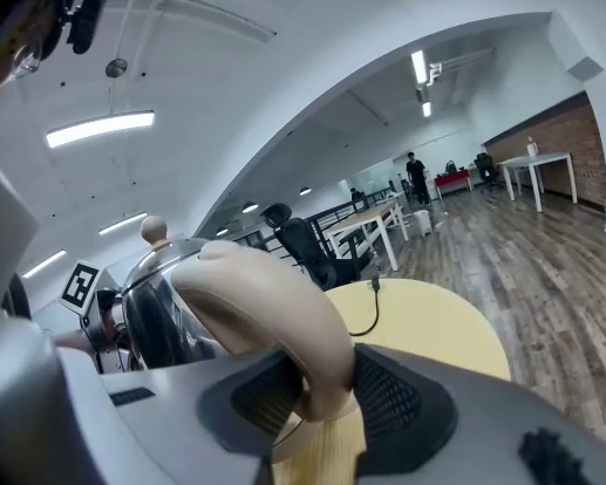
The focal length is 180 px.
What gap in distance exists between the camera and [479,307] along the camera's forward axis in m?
0.810

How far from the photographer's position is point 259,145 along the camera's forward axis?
229.7 cm

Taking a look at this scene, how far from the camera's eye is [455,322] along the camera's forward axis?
22.3 cm

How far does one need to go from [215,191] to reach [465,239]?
435.0cm

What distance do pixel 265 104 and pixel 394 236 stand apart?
313.4 cm

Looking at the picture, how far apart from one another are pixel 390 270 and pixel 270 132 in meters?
2.325

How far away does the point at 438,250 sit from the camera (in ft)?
6.071

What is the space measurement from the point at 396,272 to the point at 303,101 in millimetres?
2236

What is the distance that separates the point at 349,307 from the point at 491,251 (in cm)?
199.6

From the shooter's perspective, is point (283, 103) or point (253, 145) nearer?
point (283, 103)

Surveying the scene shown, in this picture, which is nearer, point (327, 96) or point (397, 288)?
point (397, 288)

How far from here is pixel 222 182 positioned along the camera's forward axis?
3.158 metres

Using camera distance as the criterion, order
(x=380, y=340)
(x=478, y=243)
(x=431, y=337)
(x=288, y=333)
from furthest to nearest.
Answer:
1. (x=478, y=243)
2. (x=380, y=340)
3. (x=431, y=337)
4. (x=288, y=333)

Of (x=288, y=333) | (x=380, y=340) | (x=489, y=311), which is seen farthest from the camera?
(x=489, y=311)

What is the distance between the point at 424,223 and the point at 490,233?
1.050 meters

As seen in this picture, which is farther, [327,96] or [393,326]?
[327,96]

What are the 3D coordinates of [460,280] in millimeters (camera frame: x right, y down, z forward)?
(1370, 320, 1168)

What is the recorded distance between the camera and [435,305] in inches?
11.39

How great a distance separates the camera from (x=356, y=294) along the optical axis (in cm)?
48.5

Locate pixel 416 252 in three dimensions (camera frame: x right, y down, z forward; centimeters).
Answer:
(155.2, 12.0, 211.7)

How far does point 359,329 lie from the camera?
338 mm

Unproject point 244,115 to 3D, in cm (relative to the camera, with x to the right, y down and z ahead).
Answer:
(-89.9, -185.3, 230.5)

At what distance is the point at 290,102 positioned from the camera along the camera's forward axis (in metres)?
1.810
